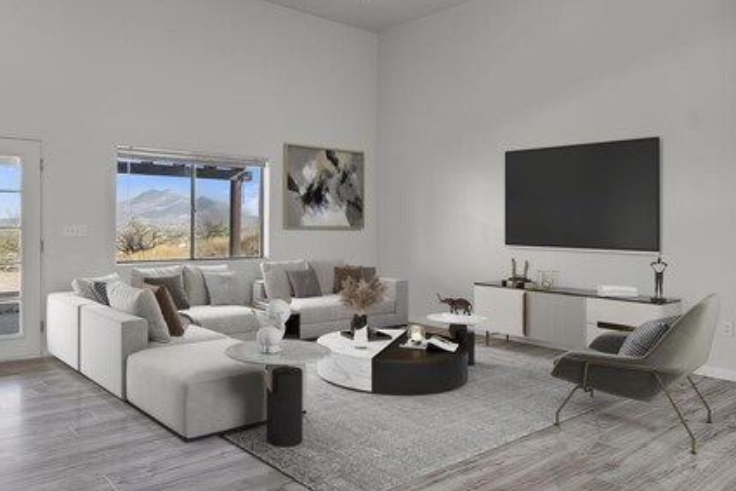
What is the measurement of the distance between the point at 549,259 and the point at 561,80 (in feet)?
6.32

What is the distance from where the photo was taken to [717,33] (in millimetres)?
5565

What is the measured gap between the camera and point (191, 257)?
6.85m

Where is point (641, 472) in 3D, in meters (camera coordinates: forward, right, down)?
(3.44, 1.44, 1.21)

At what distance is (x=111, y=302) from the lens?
4.67 meters

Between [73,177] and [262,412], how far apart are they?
11.1 feet

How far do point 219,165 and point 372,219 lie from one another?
253 cm

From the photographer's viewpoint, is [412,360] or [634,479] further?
[412,360]

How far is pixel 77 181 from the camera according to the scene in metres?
5.70

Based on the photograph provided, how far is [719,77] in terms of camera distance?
5567mm

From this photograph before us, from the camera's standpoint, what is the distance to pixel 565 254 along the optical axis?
6.66 m

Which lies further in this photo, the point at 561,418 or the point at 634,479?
the point at 561,418

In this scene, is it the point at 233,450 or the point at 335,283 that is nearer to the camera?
the point at 233,450

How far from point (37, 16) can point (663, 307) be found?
20.8 ft

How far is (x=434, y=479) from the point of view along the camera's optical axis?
10.5 ft

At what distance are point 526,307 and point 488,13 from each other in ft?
11.5

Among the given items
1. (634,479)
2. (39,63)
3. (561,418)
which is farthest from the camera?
(39,63)

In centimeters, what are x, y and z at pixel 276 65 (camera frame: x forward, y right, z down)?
(739, -116, -228)

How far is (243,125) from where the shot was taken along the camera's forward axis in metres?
7.07

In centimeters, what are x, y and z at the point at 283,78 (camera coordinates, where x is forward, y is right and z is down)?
(748, -108, -212)

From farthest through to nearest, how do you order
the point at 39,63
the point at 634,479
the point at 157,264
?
1. the point at 157,264
2. the point at 39,63
3. the point at 634,479

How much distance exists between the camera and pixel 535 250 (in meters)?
6.89

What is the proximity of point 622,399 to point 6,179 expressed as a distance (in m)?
5.57
